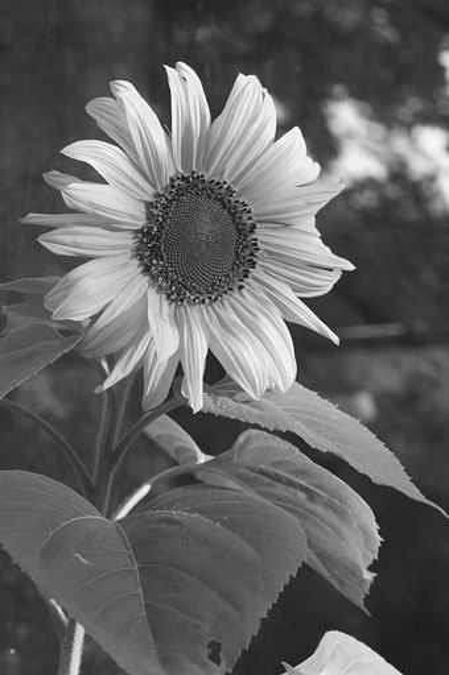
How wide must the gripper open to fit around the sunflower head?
15.7 cm

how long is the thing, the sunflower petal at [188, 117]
4.8 cm

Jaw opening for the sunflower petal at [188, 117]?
1.7 cm

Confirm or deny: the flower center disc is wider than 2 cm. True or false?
True

